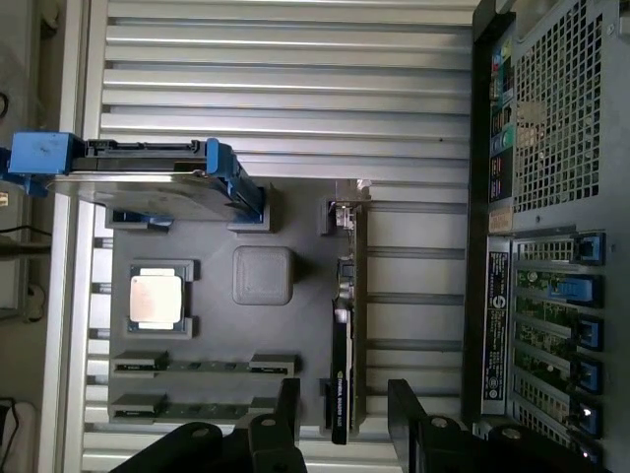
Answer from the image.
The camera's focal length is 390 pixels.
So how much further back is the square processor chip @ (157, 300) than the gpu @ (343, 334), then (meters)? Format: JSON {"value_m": 0.059}
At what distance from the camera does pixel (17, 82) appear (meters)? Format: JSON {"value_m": 1.066}
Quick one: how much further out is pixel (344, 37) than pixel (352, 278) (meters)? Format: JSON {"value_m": 0.083}
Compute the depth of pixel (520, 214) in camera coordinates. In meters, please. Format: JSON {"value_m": 0.262}
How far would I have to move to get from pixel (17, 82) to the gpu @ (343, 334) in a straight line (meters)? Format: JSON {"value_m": 1.276}
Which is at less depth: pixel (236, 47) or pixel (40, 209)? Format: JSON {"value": "pixel (236, 47)"}
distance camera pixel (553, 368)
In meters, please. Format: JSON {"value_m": 0.251}
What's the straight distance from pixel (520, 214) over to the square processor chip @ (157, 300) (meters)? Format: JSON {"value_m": 0.279}
